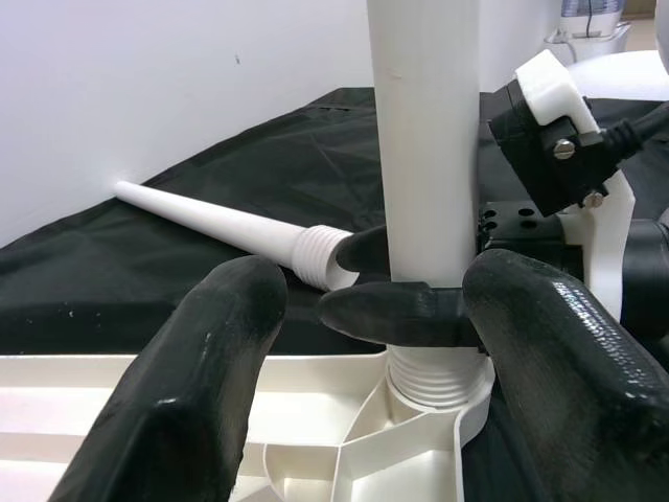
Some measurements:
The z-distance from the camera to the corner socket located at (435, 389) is 179 mm.
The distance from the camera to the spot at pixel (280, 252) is 319 mm.
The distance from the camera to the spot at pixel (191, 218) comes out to 393 mm.
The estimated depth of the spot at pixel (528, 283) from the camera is 76 mm.
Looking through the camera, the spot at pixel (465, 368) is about 174 mm away.
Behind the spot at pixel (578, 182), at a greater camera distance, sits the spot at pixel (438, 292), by 21 mm.
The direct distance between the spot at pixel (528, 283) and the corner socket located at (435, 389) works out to 117 mm.
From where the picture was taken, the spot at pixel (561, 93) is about 128 mm away.
